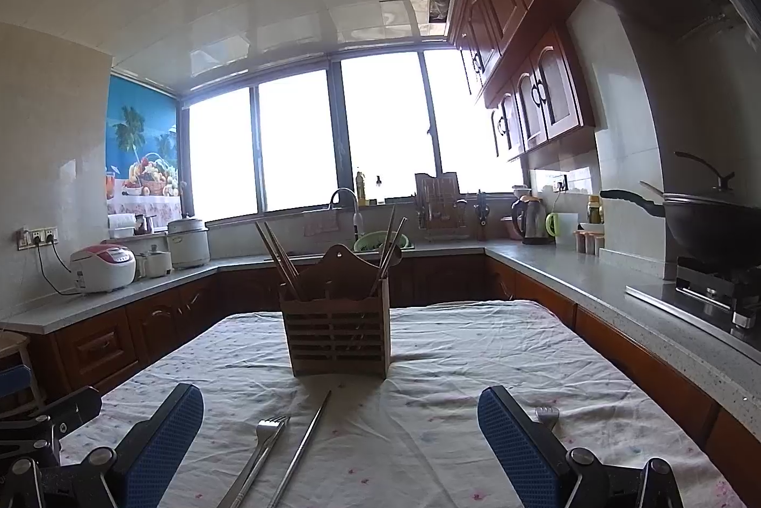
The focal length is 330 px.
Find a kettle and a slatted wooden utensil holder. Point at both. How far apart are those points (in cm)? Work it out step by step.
Kettle: pixel (526, 213), depth ~ 144.3 cm
Slatted wooden utensil holder: pixel (341, 334), depth ~ 45.4 cm
Gap in the image plane ~ 104.2 cm
Depth gap = 144.3 - 45.4 = 98.9 cm
Distance = sqrt(gap in the image plane**2 + depth gap**2) = sqrt(104.2**2 + 98.9**2) = 143.7 cm
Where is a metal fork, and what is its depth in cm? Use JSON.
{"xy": [267, 429], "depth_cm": 33.1}
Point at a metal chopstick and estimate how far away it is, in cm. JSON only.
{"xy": [303, 446], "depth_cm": 31.0}
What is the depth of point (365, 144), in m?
2.20
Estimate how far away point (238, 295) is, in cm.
178.7
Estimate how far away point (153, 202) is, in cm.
212.3
